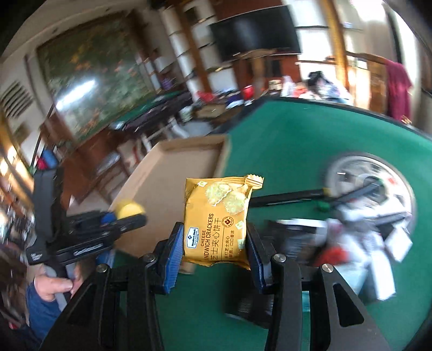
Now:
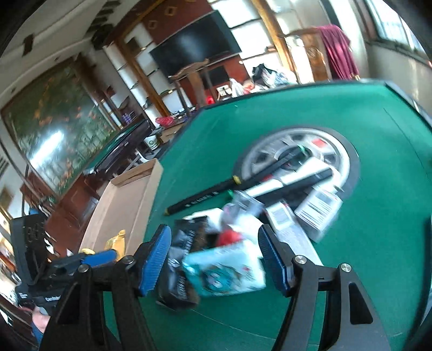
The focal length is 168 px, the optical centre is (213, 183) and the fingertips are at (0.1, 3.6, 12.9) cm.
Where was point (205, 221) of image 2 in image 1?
[314, 233]
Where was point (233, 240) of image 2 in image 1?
[344, 261]
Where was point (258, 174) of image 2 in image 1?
[347, 194]
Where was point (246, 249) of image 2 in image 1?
[358, 273]
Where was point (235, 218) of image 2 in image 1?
[342, 236]
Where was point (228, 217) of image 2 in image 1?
[336, 234]
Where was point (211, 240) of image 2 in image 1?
[314, 254]
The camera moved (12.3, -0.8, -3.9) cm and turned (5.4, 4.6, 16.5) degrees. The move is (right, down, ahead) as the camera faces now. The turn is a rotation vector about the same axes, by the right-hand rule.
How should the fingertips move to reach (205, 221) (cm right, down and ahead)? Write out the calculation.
In image 1: (314, 233)
Lens distortion: too large to triangulate
Estimated depth ≈ 19.7 cm
Right of the camera ≈ -1.0 cm
Down from the camera ≈ 4.7 cm
Offset = (right, down, depth) - fingertips = (-1.0, 4.7, 19.7) - (0.1, 3.6, 12.9) = (-1.1, 1.1, 6.8) cm
Between the fingers? no
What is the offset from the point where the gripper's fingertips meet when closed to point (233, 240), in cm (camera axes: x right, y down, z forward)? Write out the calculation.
In image 1: (344, 261)
Lens distortion: too large to triangulate
Estimated depth ≈ 16.6 cm
Right of the camera ≈ 2.1 cm
Down from the camera ≈ 6.0 cm
Offset = (right, down, depth) - fingertips = (2.1, 6.0, 16.6) - (0.1, 3.6, 12.9) = (2.0, 2.4, 3.7) cm
Between the fingers? no
